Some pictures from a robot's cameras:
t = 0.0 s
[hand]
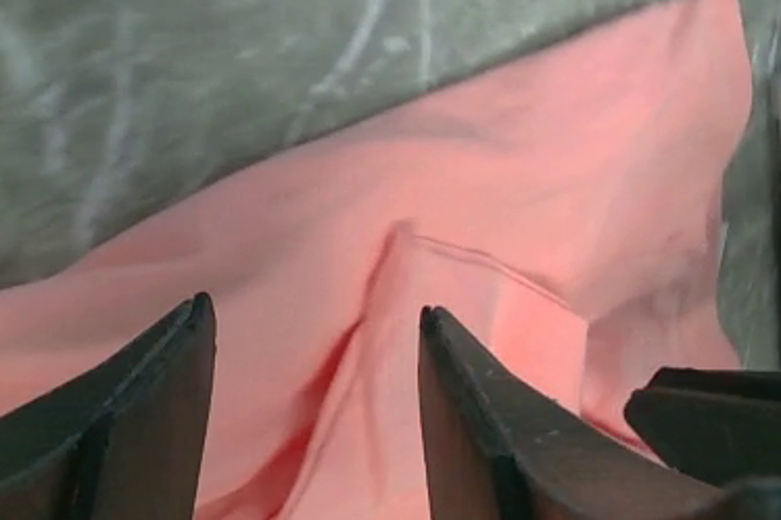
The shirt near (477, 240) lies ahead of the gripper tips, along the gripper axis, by 3 inches.
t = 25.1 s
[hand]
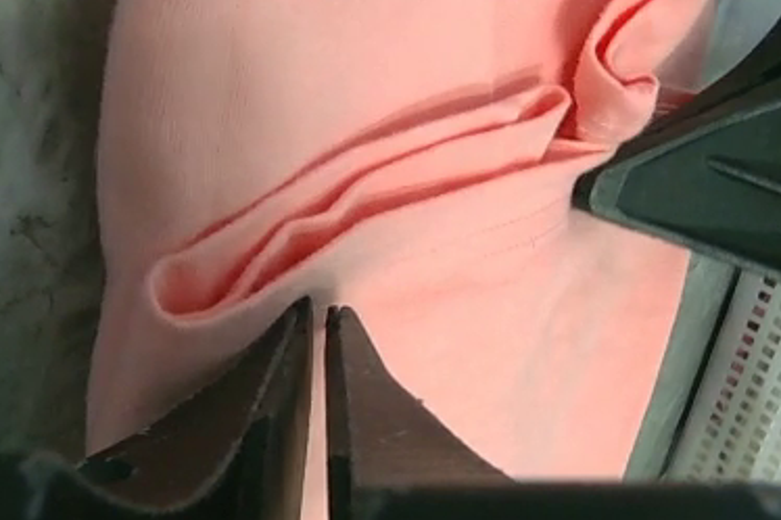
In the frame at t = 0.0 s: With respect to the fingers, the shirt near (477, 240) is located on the right.
